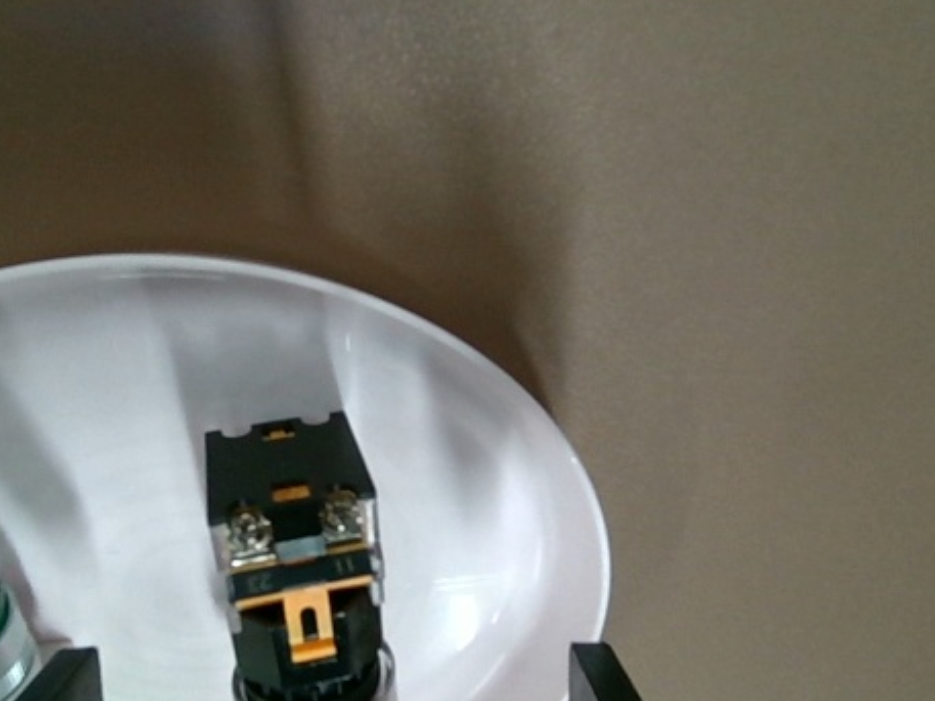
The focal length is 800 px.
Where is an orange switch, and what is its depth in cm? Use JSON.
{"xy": [299, 581], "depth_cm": 13.6}
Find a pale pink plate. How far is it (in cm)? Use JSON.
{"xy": [465, 432], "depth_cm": 15.9}
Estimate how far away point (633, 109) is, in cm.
13.5
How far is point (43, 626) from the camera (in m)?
0.179
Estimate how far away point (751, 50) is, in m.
0.132
